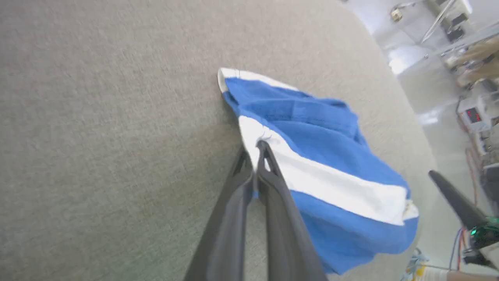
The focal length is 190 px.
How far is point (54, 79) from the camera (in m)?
0.12
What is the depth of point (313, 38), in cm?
28.7
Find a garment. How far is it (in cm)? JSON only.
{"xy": [351, 193], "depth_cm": 15.6}
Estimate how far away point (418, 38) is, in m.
1.81
